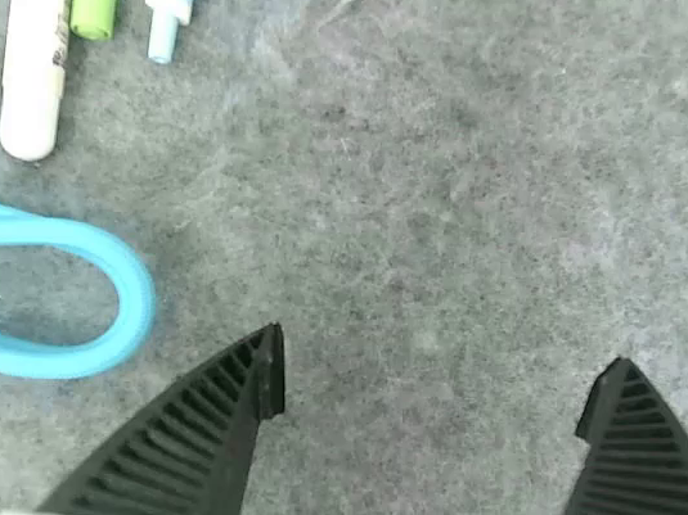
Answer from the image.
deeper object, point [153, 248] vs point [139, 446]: Point [153, 248]
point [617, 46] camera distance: 0.15m
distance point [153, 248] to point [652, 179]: 0.13m
